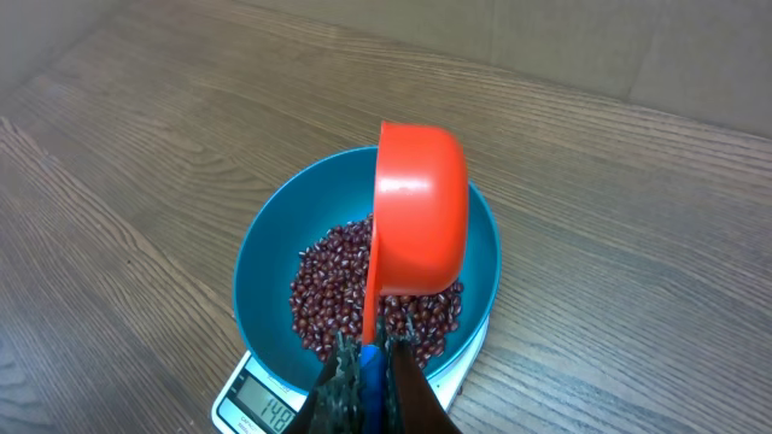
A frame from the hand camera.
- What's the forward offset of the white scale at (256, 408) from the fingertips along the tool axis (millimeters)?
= 133
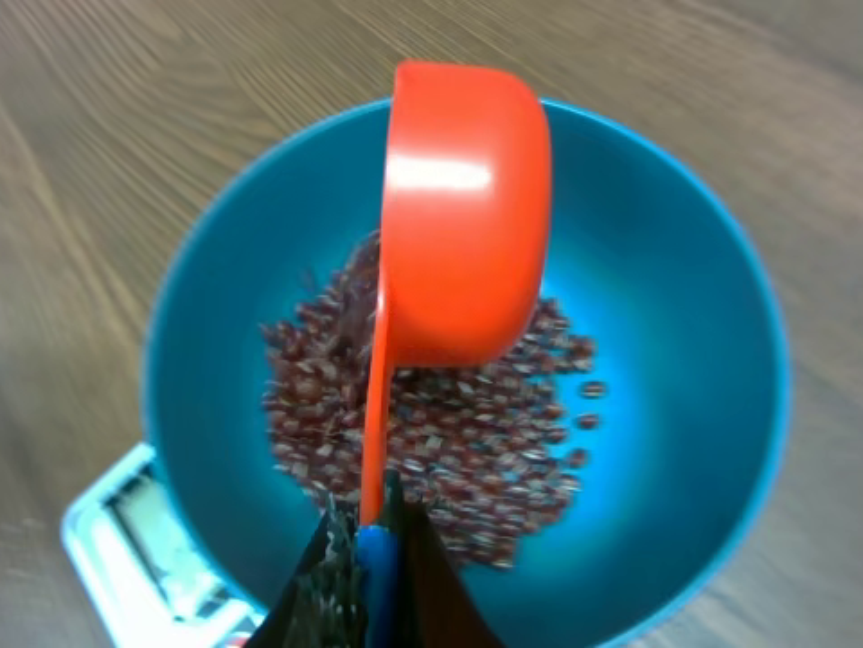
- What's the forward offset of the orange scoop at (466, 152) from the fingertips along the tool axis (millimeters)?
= 33
